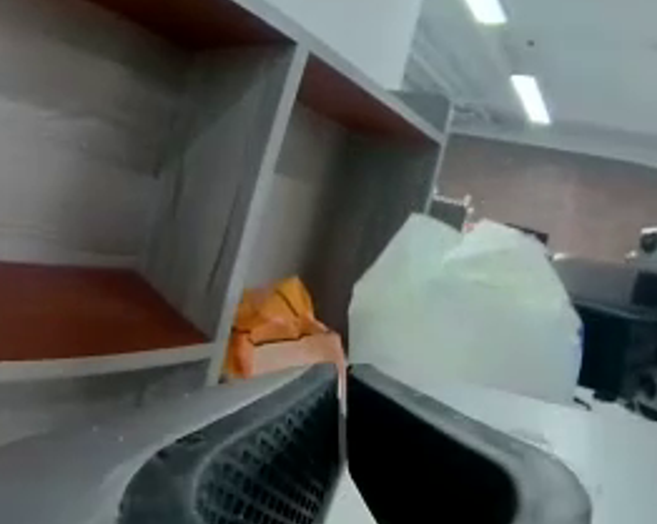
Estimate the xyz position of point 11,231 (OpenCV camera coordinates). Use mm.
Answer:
(-231, -12, 232)

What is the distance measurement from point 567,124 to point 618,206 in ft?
4.023

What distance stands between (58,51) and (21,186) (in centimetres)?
10.1

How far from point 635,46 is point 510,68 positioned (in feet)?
4.260

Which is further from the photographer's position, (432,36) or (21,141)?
(432,36)

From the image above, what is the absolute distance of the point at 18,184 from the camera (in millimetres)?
225

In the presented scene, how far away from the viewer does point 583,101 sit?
345.8 cm

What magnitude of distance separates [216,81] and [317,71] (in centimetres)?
7.8

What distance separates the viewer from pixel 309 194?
466 mm

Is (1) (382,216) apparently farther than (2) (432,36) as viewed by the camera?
No

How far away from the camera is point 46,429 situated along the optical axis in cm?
30.3

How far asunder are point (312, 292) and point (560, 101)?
4.513 metres

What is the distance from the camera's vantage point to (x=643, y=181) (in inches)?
148.80

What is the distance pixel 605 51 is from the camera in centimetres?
239.8

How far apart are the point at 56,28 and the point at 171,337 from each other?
0.753ft

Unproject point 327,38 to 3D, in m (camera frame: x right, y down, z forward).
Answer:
(-0.002, -0.262, 0.395)

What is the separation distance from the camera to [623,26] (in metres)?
1.985

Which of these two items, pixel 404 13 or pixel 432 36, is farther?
pixel 432 36

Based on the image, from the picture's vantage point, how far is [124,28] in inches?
9.23

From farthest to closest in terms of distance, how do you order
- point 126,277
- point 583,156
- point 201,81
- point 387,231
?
point 583,156
point 387,231
point 126,277
point 201,81

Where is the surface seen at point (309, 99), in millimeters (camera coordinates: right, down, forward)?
(-20, -166, 363)

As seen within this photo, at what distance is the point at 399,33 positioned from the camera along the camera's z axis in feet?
1.635

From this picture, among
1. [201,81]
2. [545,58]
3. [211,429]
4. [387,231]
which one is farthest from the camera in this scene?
[545,58]
